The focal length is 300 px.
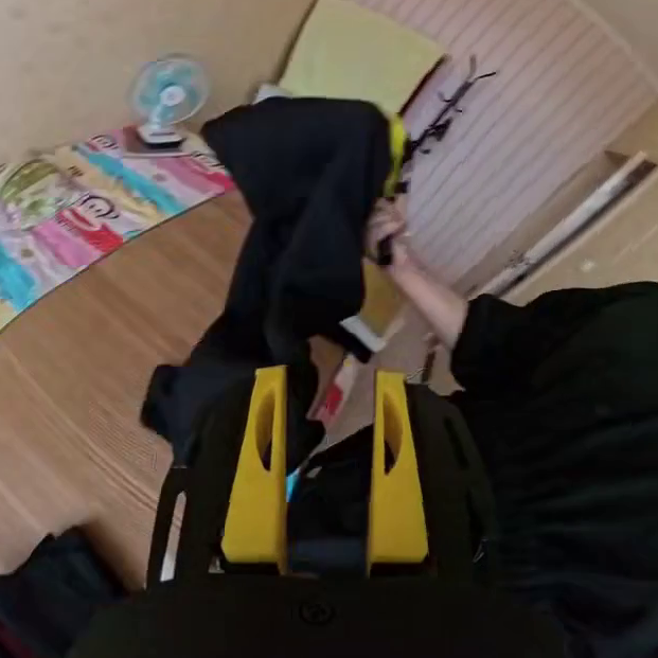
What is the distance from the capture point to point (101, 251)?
34.98 inches

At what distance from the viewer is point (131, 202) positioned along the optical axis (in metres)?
1.088

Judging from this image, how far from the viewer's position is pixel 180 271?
102.4 cm

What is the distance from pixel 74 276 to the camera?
0.786 m

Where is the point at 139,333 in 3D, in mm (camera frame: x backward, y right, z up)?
(-815, -583, 5)

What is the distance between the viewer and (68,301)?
0.732m

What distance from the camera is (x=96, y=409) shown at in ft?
2.082

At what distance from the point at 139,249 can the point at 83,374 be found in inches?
20.68

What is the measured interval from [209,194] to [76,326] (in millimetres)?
938

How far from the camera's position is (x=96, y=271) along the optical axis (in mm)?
840

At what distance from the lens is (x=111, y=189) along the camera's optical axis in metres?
1.075

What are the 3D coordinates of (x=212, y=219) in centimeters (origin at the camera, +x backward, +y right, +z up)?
(-127.0, -52.3, 50.8)

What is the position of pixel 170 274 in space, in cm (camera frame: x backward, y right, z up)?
(-99.4, -57.1, 21.0)

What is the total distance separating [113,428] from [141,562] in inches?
13.85

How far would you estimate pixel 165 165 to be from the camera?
134.4 cm
